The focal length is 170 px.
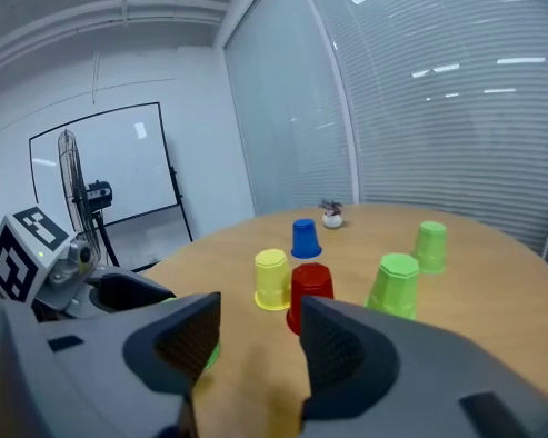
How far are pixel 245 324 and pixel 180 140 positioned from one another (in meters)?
1.733

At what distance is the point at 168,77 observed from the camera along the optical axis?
121.3cm

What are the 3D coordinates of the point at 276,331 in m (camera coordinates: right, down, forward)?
(0.005, 0.154, 0.207)

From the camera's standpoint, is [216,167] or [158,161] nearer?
[158,161]

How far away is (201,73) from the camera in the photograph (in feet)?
4.505

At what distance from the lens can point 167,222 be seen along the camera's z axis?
1405mm

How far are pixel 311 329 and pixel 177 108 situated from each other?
1.974 meters

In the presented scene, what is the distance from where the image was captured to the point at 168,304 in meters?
0.073

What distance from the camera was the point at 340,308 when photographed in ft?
0.271

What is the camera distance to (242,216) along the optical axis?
6.002ft

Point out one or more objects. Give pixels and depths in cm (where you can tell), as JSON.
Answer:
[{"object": "red cup", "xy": [312, 292]}, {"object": "yellow cup", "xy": [272, 278], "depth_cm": 23.6}]

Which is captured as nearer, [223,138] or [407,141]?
[407,141]

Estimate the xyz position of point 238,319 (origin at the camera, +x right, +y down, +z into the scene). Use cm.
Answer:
(-5.2, 15.5, 23.3)

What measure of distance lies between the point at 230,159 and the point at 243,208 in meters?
0.547

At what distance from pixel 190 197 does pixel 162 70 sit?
4.708 ft

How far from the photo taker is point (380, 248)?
0.358m

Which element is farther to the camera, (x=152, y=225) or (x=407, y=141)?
(x=152, y=225)

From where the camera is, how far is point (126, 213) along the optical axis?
3.410 ft
